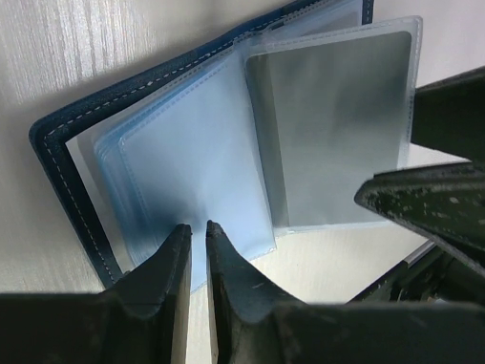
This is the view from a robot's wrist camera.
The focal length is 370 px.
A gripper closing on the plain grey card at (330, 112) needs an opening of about 56mm.
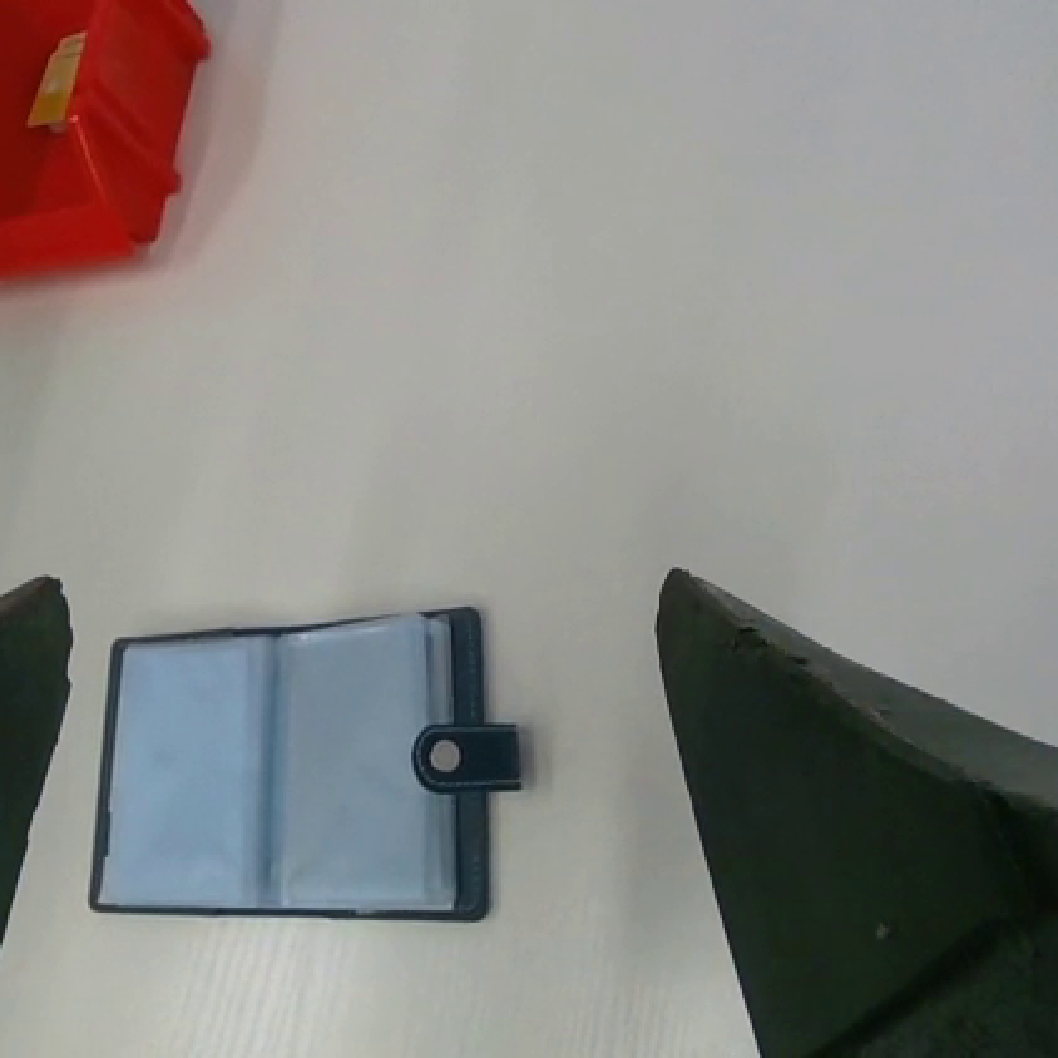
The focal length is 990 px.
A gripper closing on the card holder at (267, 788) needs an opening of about 99mm.
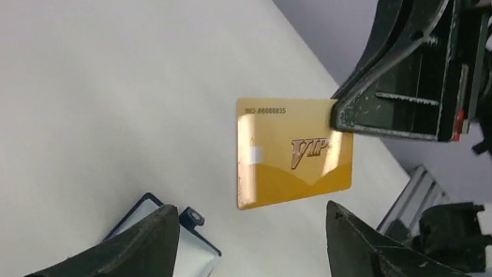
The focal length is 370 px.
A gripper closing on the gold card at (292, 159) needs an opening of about 52mm.
